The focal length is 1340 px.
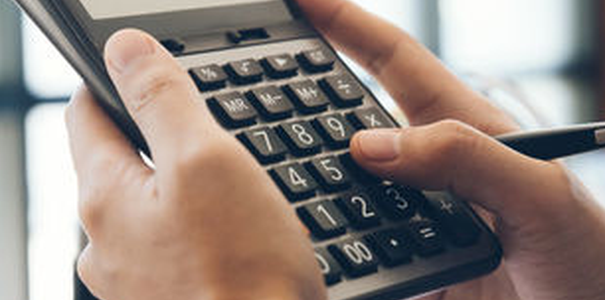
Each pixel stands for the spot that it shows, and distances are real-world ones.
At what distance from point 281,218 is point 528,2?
3.76 meters

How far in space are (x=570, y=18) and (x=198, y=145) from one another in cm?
393

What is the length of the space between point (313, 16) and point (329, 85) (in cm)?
9

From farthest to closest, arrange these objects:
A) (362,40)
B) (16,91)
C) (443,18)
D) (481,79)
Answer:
(443,18), (16,91), (481,79), (362,40)

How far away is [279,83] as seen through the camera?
68cm

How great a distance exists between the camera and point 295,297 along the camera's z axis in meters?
0.51

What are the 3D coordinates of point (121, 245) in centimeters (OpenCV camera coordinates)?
(-7, 4, 52)

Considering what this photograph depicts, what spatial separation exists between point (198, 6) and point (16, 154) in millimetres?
2022

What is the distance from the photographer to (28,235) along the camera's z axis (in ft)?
8.77

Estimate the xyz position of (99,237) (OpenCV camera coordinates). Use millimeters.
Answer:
(-82, 35, 537)

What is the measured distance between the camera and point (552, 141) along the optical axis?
0.65m

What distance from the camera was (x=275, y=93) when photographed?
66 cm

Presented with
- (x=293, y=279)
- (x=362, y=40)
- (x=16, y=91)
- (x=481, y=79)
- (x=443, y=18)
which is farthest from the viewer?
(x=443, y=18)

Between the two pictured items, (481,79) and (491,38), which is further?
(491,38)

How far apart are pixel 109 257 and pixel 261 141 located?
12 centimetres

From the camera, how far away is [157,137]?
54 cm

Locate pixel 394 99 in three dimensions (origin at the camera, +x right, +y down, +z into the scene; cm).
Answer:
(5, -3, 81)

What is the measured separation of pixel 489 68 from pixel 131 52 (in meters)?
3.35

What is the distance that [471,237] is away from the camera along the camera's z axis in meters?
0.64

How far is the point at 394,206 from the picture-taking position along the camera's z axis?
637mm

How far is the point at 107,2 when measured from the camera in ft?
2.11

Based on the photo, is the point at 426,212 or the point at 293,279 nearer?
the point at 293,279

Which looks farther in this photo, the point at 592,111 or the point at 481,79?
the point at 592,111
